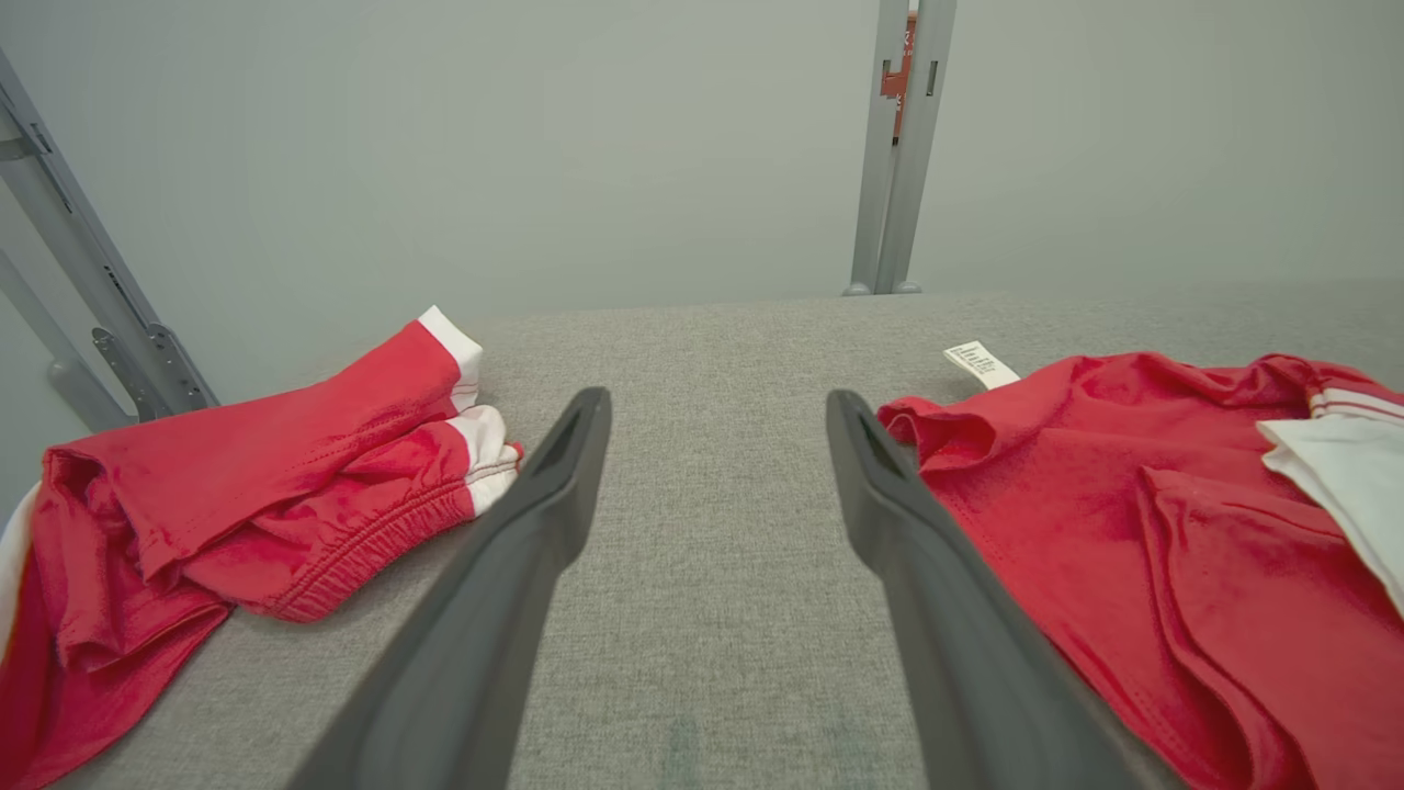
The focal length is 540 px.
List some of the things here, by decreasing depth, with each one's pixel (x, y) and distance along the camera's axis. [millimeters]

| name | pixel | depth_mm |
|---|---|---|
| grey metal frame | [893, 183] | 647 |
| red and white garment | [134, 544] | 210 |
| red and white garment | [1130, 505] | 200 |

